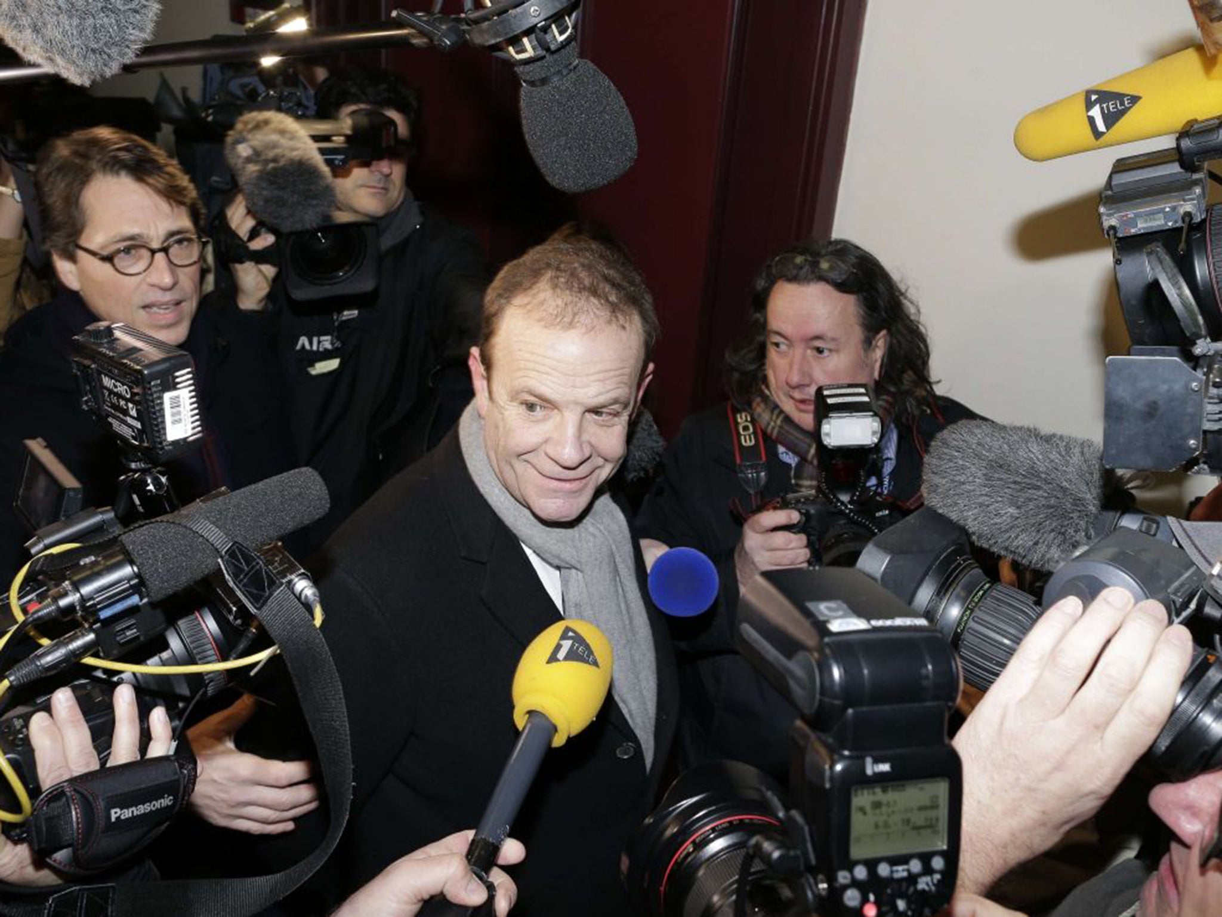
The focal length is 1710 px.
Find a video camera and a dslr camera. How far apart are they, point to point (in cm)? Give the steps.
Video camera: pixel (309, 214), depth ≈ 253.3 cm
Dslr camera: pixel (842, 477), depth ≈ 206.6 cm
Offset across the image ≈ 81.9 cm
Depth offset = 253.3 - 206.6 = 46.7 cm
Distance = √(offset across the image² + depth offset²) = √(81.9² + 46.7²) = 94.3 cm
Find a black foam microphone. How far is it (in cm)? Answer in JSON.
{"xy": [186, 547], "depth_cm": 139.7}
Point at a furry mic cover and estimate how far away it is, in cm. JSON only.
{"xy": [1017, 488], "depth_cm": 171.7}
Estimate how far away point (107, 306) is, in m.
2.19
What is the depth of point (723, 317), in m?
2.98
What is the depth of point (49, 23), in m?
1.56
